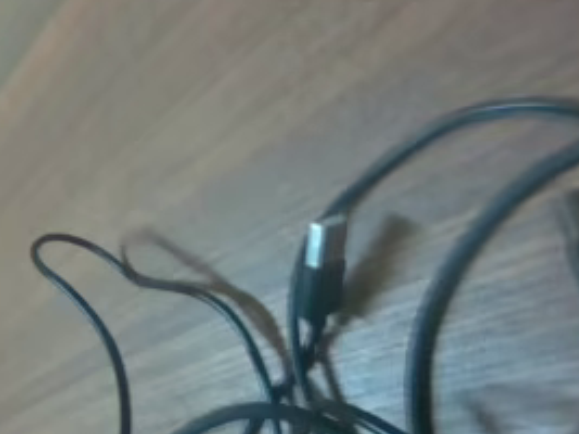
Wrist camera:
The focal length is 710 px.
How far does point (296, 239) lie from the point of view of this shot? Its depth is about 23.4 centimetres.
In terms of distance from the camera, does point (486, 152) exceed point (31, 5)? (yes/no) No
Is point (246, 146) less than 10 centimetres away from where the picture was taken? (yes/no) No
